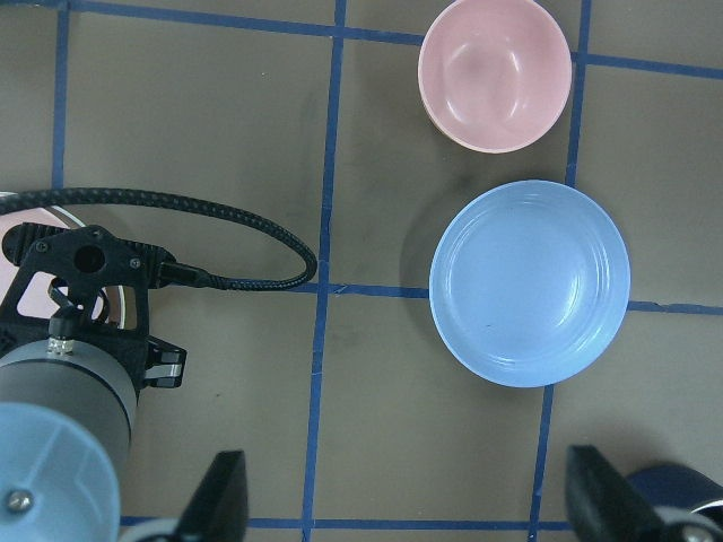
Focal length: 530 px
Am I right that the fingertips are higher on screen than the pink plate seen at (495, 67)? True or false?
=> False.
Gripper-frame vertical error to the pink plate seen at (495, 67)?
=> 8.3 inches up.
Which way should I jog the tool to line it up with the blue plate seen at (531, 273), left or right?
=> right
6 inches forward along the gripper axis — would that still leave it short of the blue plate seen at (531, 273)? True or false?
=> True.
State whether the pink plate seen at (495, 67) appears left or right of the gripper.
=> right
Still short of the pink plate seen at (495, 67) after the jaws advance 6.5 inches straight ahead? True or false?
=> True.
